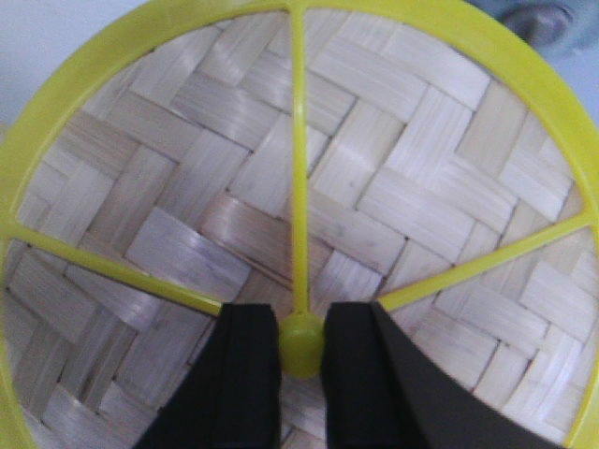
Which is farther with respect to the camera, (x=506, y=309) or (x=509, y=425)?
(x=506, y=309)

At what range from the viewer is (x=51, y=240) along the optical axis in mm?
134

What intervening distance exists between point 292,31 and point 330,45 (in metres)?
0.012

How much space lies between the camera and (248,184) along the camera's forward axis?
0.132 m

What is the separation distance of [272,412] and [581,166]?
4.91 inches

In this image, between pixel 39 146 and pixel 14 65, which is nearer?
pixel 39 146

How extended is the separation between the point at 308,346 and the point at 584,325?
0.089m

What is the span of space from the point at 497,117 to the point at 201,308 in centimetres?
10.7

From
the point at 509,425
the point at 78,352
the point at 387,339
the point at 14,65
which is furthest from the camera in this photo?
the point at 14,65

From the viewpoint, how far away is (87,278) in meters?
0.130

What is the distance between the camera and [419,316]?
0.430 feet

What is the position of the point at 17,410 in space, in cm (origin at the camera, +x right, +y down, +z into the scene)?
(-8.0, 5.6, 13.3)

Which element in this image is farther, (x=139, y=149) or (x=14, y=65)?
(x=14, y=65)

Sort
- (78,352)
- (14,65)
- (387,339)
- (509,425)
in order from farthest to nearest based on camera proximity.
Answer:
(14,65), (78,352), (387,339), (509,425)

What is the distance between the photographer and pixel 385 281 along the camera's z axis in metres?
0.131

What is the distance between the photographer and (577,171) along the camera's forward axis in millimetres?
147

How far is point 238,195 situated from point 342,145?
0.034m

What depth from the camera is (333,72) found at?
0.140m

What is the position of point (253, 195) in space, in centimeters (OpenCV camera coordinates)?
(-1.2, -0.5, 13.1)

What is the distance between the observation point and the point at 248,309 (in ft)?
0.358

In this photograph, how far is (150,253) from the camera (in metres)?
0.130

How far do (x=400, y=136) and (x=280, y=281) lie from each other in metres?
0.056

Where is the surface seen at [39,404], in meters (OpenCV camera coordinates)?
(-0.072, 0.054, 0.130)
